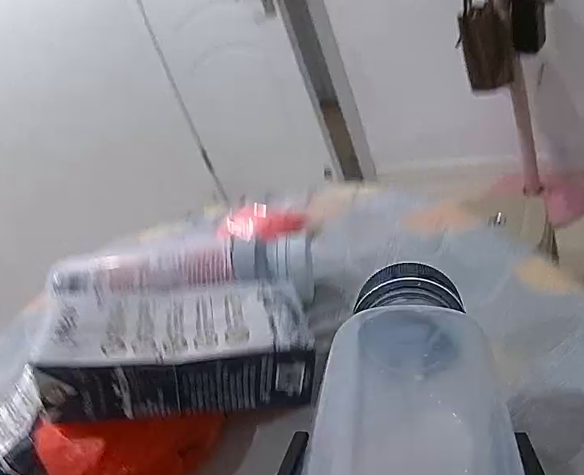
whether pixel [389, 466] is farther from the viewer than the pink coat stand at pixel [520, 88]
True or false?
false
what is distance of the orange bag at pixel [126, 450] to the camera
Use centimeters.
19.6 centimeters
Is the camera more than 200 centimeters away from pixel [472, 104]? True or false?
false
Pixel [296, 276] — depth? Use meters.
0.262 meters
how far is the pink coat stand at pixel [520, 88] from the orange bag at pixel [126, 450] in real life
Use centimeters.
146.2 centimeters
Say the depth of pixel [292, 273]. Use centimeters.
26.2 centimeters
